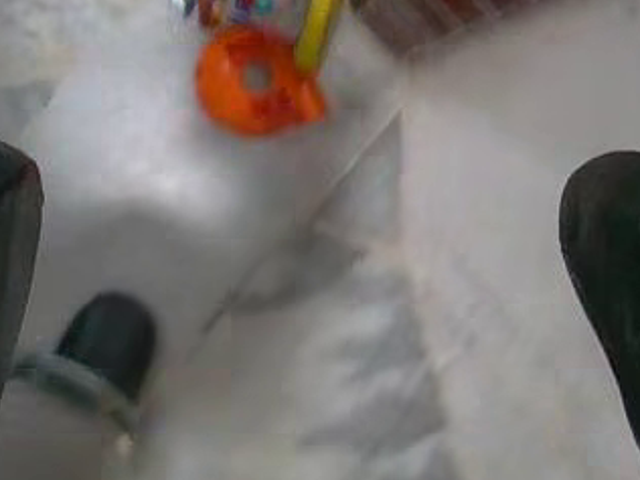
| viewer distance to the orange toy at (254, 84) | 610mm |
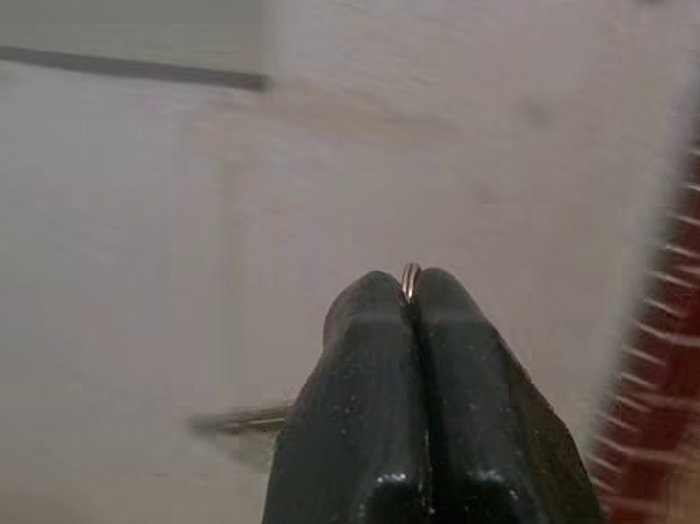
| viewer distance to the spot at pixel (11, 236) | 463mm |
